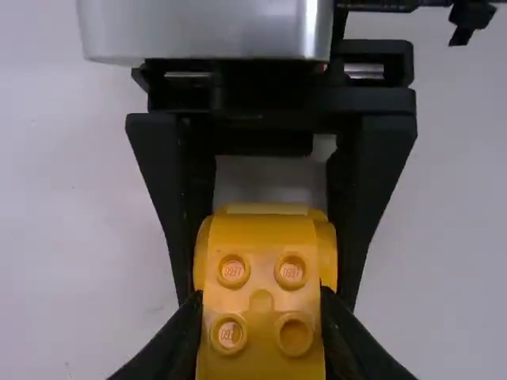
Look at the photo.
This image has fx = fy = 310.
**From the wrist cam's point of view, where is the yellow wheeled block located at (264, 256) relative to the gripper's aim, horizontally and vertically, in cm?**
0.1 cm to the right; 1.8 cm up

